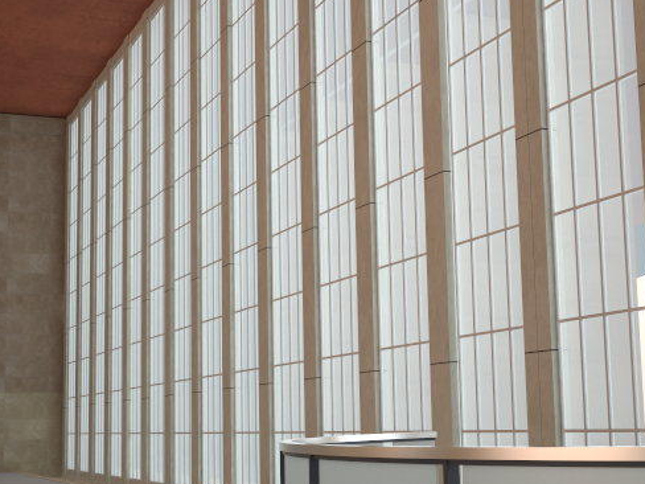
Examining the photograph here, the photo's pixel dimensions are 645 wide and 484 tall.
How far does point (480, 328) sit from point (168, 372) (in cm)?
2091

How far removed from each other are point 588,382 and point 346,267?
954 cm

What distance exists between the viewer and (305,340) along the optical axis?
2763 cm

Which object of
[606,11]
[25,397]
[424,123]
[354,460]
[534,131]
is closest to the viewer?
[354,460]

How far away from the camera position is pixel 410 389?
22.7 metres

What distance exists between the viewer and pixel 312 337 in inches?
1073

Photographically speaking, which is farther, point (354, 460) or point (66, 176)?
point (66, 176)

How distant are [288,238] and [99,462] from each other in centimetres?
2413

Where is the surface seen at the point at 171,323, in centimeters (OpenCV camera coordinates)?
(-500, 271, 3940)

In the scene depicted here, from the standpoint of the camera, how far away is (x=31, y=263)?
58.4m

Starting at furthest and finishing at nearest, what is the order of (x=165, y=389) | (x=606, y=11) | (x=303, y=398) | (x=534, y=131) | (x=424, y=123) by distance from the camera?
(x=165, y=389) → (x=303, y=398) → (x=424, y=123) → (x=534, y=131) → (x=606, y=11)

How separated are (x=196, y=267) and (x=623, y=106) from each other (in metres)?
21.9

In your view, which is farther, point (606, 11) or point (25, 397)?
point (25, 397)

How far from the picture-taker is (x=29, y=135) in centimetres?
5933

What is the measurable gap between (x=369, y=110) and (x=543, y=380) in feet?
28.7

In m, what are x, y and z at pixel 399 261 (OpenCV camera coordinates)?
(1.55, 0.38, 23.27)

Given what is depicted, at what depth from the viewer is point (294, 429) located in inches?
1125

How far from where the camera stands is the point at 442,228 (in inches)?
841

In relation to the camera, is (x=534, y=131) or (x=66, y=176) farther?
(x=66, y=176)

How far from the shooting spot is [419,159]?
2269 centimetres

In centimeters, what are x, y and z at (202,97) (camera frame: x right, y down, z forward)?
(-373, -455, 3726)

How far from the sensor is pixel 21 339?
189 ft

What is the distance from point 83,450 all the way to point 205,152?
2164cm
